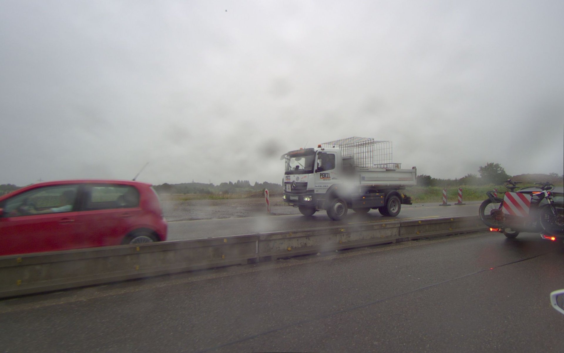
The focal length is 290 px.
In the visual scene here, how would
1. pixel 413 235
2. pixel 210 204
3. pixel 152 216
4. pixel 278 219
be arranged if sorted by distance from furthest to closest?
pixel 278 219, pixel 413 235, pixel 210 204, pixel 152 216

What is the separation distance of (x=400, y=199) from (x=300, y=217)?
16.4ft

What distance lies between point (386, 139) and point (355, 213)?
3.62 metres

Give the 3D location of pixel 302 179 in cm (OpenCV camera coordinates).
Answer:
(81, 5, 1297)

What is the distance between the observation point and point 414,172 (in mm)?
14047

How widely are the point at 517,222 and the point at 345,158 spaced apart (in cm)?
709

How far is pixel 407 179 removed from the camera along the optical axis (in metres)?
13.8

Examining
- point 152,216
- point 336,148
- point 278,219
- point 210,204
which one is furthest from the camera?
point 336,148

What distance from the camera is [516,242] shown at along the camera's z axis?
5.91 metres

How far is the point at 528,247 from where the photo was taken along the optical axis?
5.79 meters

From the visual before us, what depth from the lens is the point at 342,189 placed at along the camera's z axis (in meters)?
11.9

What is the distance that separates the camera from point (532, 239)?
571 cm

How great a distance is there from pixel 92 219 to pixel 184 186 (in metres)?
1.53

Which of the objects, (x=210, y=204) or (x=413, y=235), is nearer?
(x=210, y=204)

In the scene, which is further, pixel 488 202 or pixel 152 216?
pixel 488 202

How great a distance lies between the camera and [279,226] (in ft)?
30.4

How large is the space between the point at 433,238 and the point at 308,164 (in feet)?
21.4

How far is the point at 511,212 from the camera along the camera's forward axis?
238 inches

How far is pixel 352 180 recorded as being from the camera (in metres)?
12.1

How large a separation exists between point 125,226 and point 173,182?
1.09m

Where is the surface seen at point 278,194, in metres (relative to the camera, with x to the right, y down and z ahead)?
(-0.69, 1.86, 35.30)

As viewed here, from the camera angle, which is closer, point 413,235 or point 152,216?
point 152,216

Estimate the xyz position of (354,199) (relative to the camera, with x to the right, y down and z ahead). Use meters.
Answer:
(2.94, 0.82, 12.15)
